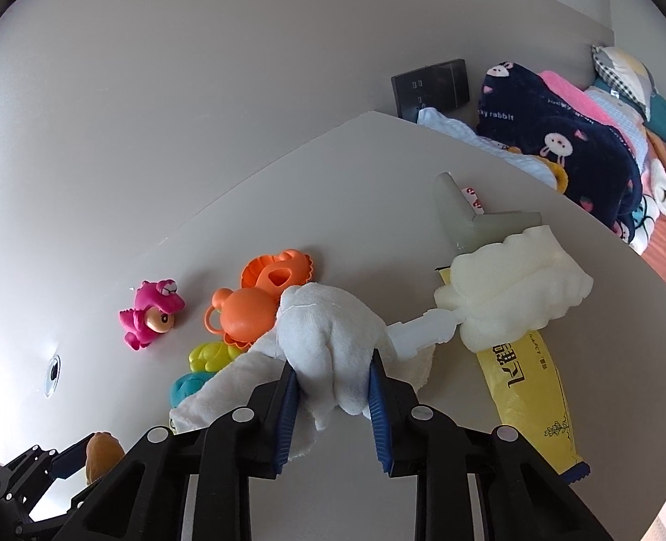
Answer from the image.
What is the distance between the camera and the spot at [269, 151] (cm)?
31.0 centimetres
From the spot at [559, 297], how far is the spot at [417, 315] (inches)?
3.3 inches
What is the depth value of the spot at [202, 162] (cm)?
27.4 centimetres
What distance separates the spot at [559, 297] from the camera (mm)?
103 millimetres
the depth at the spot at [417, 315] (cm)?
16.2 centimetres
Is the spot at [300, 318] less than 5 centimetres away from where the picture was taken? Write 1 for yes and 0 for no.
0
